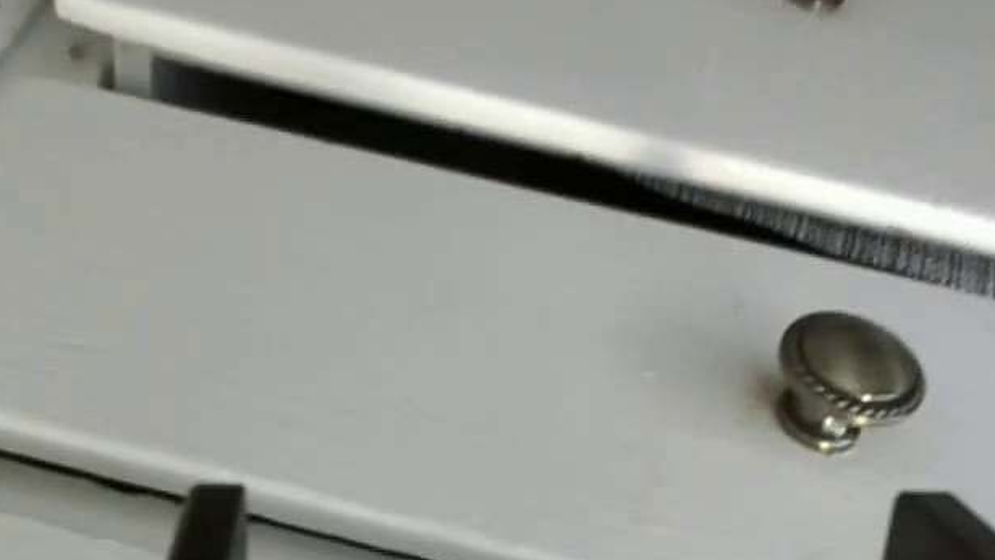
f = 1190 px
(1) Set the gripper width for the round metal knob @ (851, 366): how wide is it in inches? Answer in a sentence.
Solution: The round metal knob @ (851, 366) measures 1.1 inches across.
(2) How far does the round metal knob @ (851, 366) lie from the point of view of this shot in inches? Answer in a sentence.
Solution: The distance between the lens and the round metal knob @ (851, 366) is 9.6 inches.
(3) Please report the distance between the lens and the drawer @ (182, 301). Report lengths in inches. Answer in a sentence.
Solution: From where the picture was taken, the drawer @ (182, 301) is about 9.9 inches away.
